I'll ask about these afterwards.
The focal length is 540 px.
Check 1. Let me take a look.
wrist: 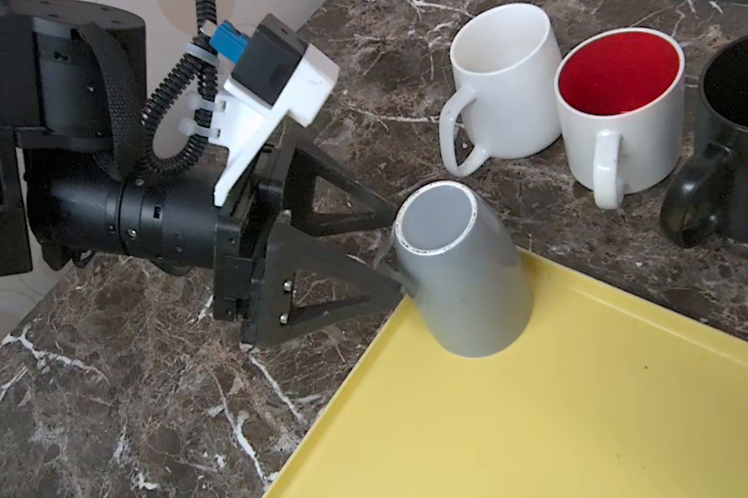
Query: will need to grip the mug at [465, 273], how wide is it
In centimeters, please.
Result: About 7.1cm across.
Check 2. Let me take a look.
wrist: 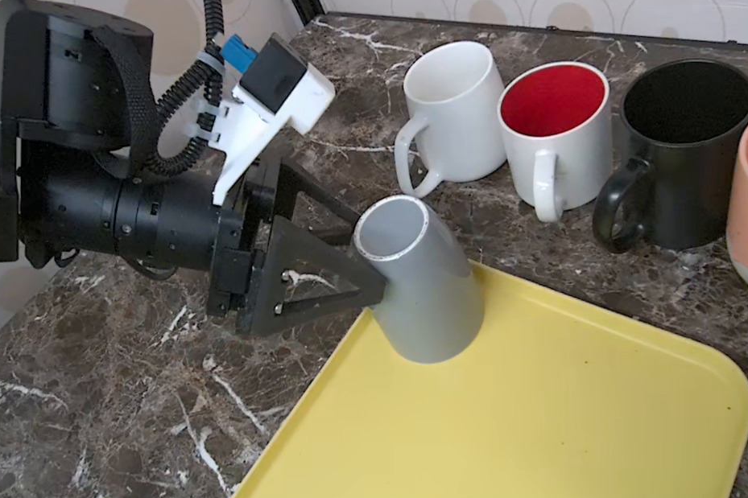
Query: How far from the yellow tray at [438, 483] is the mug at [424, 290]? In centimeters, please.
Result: It's about 11.6cm.
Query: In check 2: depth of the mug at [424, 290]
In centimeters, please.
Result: 35.3cm or so.
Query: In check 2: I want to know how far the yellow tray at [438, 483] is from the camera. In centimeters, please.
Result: The depth is 34.8cm.
